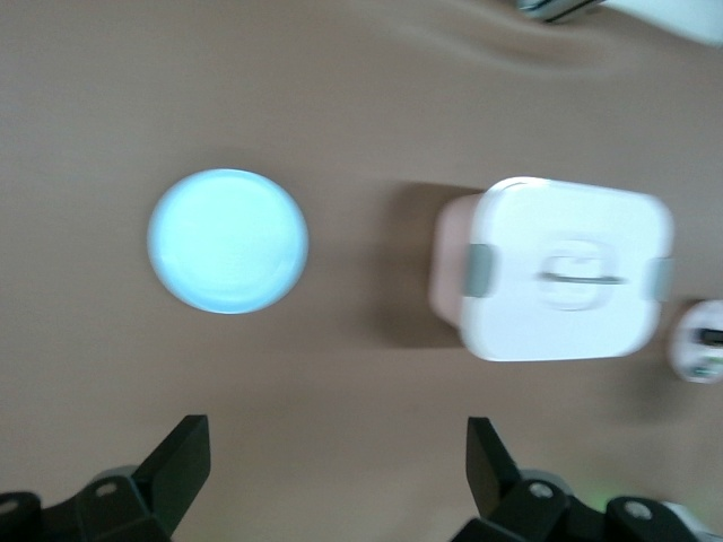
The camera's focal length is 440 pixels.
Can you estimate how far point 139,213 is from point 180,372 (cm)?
21.2 cm

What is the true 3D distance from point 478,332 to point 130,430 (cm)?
47.0 cm

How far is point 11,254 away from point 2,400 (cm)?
17.5 cm

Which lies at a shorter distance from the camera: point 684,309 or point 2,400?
point 2,400

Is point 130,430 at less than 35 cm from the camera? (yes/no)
no

